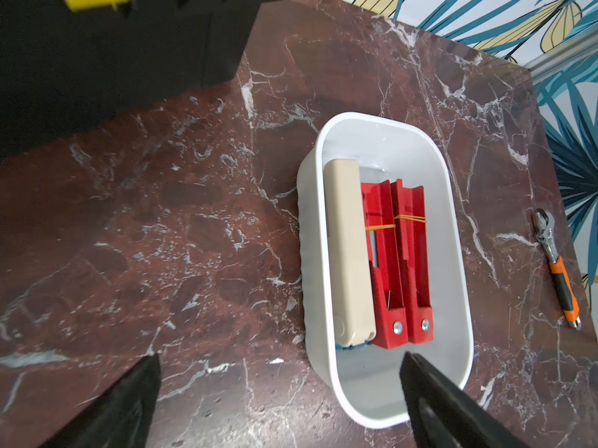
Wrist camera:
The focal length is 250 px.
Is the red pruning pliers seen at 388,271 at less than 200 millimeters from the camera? no
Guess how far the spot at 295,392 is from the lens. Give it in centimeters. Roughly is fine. approx. 24 centimeters
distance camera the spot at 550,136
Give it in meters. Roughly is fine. approx. 0.61 meters
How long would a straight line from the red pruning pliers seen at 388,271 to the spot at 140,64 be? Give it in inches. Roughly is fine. approx. 10 inches
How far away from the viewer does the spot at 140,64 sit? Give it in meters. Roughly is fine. approx. 0.16 meters
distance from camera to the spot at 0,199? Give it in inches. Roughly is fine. approx. 6 inches
